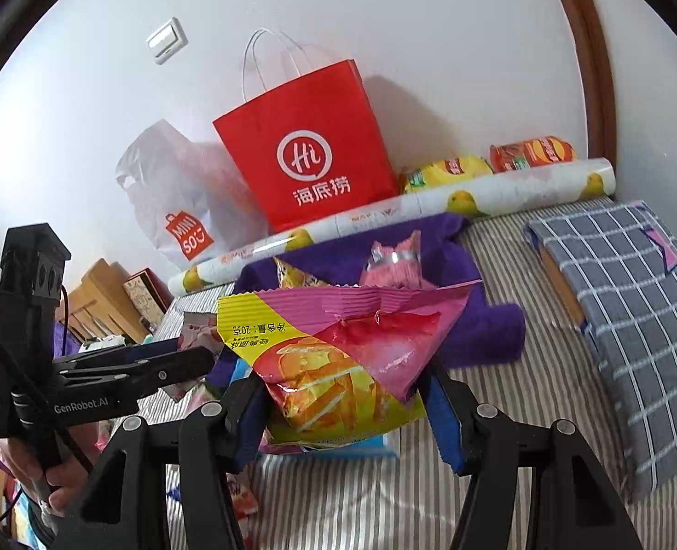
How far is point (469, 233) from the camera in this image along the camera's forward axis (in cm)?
37.9

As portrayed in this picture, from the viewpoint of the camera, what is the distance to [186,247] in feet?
1.66

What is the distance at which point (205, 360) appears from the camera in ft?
0.53

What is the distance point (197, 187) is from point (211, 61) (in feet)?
0.89

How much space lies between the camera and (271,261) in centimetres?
45.2

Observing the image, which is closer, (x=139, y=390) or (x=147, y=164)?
(x=139, y=390)

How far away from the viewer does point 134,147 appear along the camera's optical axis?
340mm

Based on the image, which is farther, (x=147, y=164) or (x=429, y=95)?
(x=429, y=95)

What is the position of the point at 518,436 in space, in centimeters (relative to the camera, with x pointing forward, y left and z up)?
(5.6, -4.8, -4.4)

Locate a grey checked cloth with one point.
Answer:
(629,309)

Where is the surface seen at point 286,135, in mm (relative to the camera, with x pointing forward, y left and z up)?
(379, 77, 206)

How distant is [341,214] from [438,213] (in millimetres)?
144

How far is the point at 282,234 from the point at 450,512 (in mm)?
425

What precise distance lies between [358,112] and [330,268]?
233 millimetres

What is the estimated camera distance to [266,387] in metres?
0.09

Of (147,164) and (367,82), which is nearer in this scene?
(147,164)

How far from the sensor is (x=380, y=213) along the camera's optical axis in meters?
0.40

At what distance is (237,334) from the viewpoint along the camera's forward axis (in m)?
0.10
